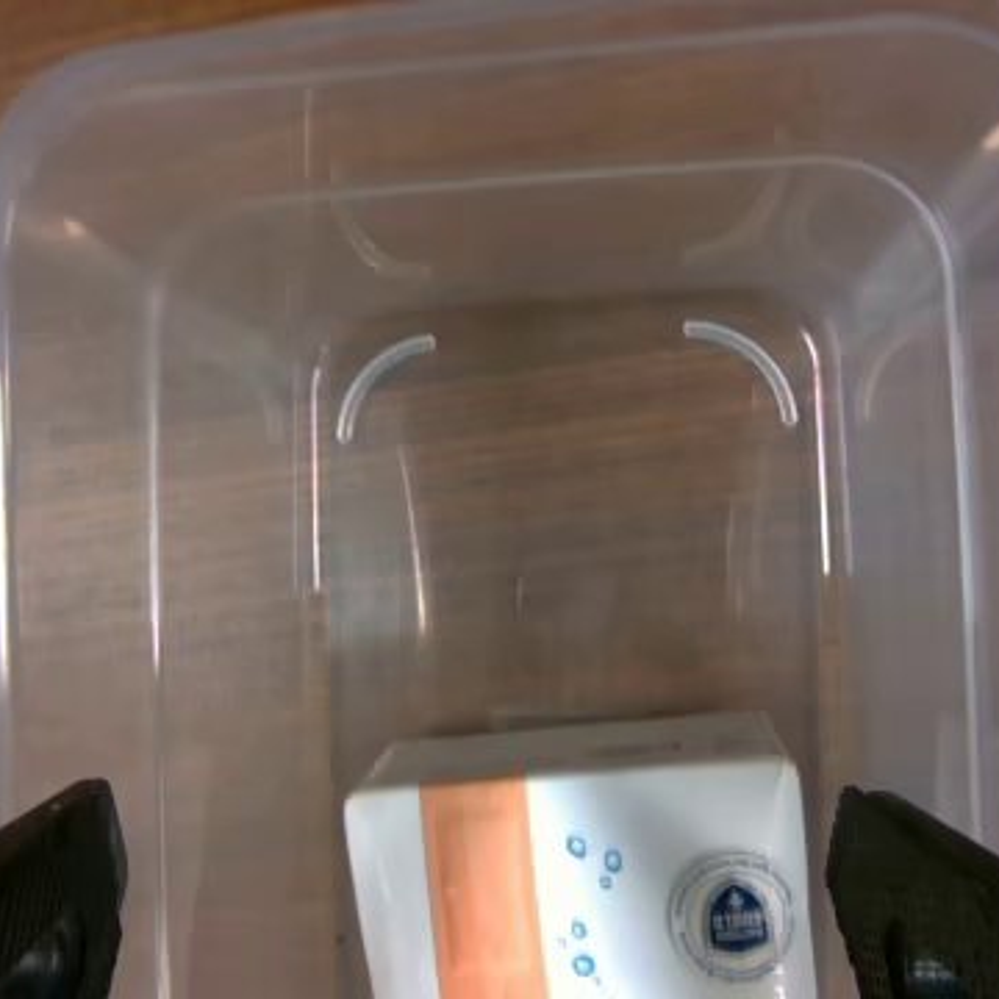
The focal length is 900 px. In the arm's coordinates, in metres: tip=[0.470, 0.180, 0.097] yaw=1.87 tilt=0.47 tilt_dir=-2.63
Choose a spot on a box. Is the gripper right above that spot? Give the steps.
Box: at (578, 856)
Spot straight below the gripper: (553, 668)
Gap right in the image ~ 0.007 m
Gap up in the image ~ -0.024 m
Image right, in the arm's axes = (cos(yaw), sin(yaw)) = (cos(1.87), sin(1.87)) = (-0.295, 0.956)
Image up, in the arm's axes = (-sin(yaw), cos(yaw)) = (-0.956, -0.295)
Move = gap right * image right + gap up * image up = 0.007 * (-0.295, 0.956) + (-0.024) * (-0.956, -0.295) = (0.021, 0.014) m
Target = tip + move = (0.470, 0.180) + (0.021, 0.014) = (0.491, 0.194) m
Length of the move = sqrt(0.021**2 + 0.014**2) = 0.025 m
Lined up (within 0.02 m)? 0.025 >= 0.02, so no
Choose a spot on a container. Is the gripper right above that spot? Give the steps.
Container: at (567, 328)
Spot straight below the gripper: (553, 668)
Gap right in the image ~ 0.003 m
Gap up in the image ~ 0.075 m
Image right, in the arm's axes = (cos(yaw), sin(yaw)) = (cos(1.87), sin(1.87)) = (-0.295, 0.956)
Image up, in the arm's axes = (-sin(yaw), cos(yaw)) = (-0.956, -0.295)
Move = gap right * image right + gap up * image up = 0.003 * (-0.295, 0.956) + 0.075 * (-0.956, -0.295) = (-0.073, -0.019) m
Target = tip + move = (0.470, 0.180) + (-0.073, -0.019) = (0.397, 0.161) m
Length of the move = sqrt((-0.073)**2 + (-0.019)**2) = 0.075 m
Lined up (within 0.02 m)? 0.075 >= 0.02, so no
